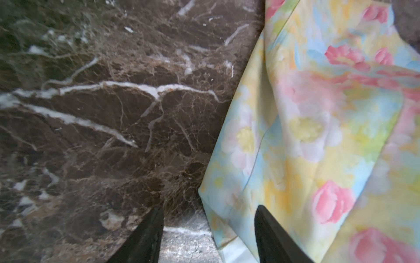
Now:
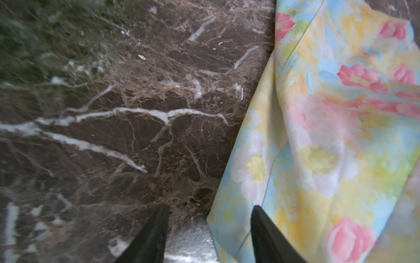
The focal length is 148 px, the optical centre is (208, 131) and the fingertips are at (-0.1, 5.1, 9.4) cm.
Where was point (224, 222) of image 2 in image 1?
[215, 190]
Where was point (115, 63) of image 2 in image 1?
[100, 35]
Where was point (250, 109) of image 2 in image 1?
[240, 85]
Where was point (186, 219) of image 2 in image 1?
[178, 192]
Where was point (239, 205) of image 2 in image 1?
[229, 173]
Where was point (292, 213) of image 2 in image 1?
[280, 183]
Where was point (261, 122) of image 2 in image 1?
[250, 97]
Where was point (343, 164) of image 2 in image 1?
[329, 132]
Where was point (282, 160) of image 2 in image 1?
[271, 136]
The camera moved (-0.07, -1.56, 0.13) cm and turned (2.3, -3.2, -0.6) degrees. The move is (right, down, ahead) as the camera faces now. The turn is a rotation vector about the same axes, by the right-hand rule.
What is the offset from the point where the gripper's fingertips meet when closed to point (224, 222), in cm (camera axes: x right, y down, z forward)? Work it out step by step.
Match in image 1: (215, 190)
Lens distortion: small, but non-square pixels can throw off triangulation
Depth ≈ 10.1 cm
Right of the camera ≈ 1.1 cm
Down from the camera ≈ 5.8 cm
Offset = (right, down, depth) − fingertips = (1.1, 5.8, 10.1) − (-0.1, 5.1, 9.4) = (1.2, 0.7, 0.7) cm
If I closed now, would that point be between the fingertips? yes
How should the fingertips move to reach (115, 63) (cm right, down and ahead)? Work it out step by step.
Match in image 1: (100, 35)
Lens distortion: small
Corrected for the turn = (100, 35) rotated by (-2.3, 3.2, 0.6) degrees = (115, 46)
Shift in y = 46 − 63 = -17 px
Pixels from centre = 46 − 131 = -85 px
Depth = (focal length × move down − pixels from centre × move ahead) / shift = (148 × (-1.56) − (-85) × 0.13) / (-17) = (-230.88 − (-11.05)) / (-17) = -219.83 / (-17) = 12.9 cm
Right of the camera ≈ -8.1 cm
Down from the camera ≈ -5.6 cm
Offset = (right, down, depth) − fingertips = (-8.1, -5.6, 12.9) − (-0.1, 5.1, 9.4) = (-8.0, -10.7, 3.5) cm
If I closed now, would that point be between the fingertips? no
